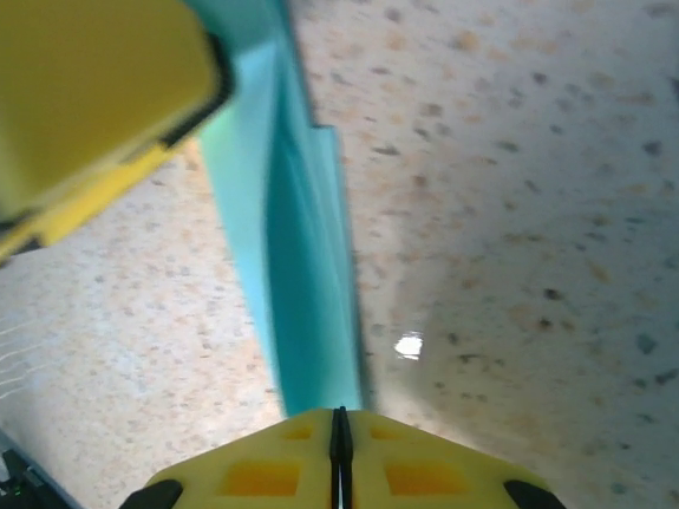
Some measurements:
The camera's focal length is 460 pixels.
- Check which of the surface at (595, 230) and the surface at (239, 339) is farther from the camera.
- My answer is the surface at (239, 339).
- How far is the surface at (209, 253) from where the picture was taken, in meters?
- 0.135 meters.
- I want to know how far the surface at (622, 324) is from the camera. Measure in meters.
- Depth: 0.069 meters.
- Which is the more faraway one, the surface at (132, 470) or the surface at (339, 210)?
- It's the surface at (132, 470).
- In this picture, how far from the camera is the surface at (203, 481), in meters?
- Close to 0.062 meters.
